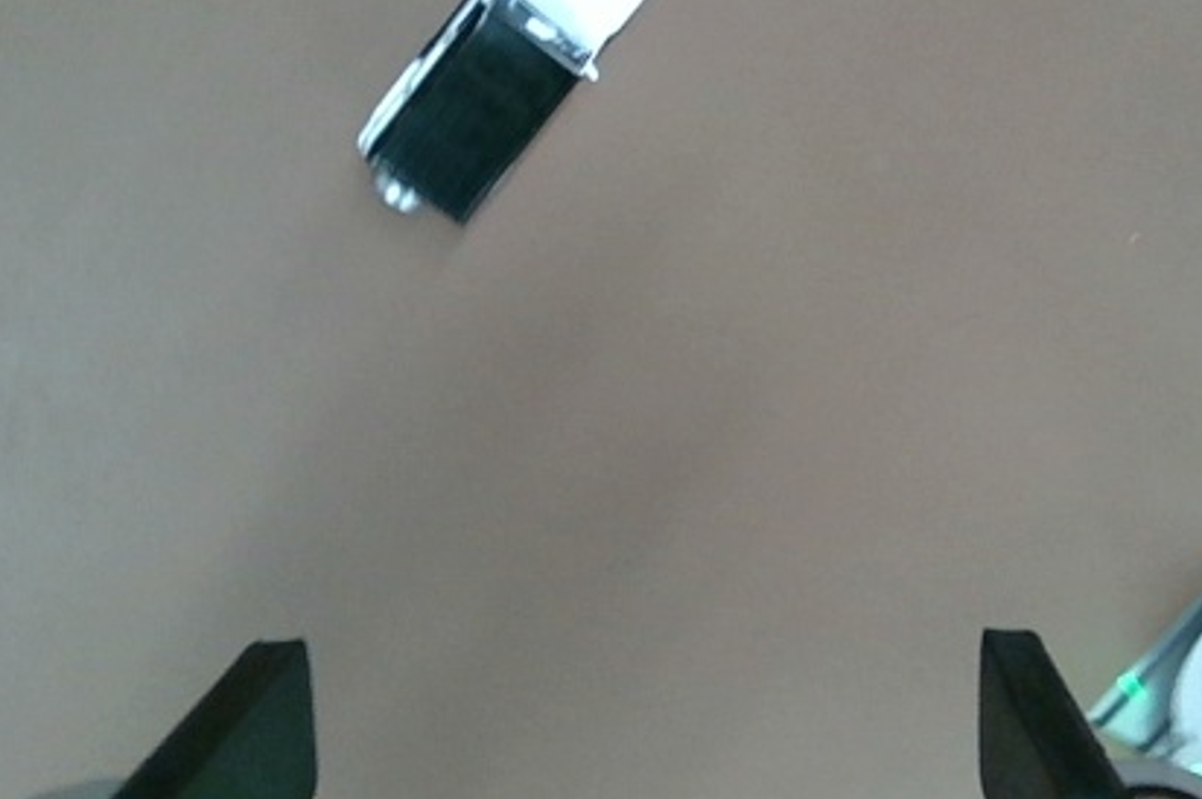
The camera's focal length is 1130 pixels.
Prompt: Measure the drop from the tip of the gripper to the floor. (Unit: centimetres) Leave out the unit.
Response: 31.0

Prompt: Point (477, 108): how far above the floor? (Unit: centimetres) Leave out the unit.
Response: 4.0

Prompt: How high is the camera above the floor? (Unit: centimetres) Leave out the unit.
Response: 44.5

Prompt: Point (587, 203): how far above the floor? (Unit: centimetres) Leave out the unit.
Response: 0.0

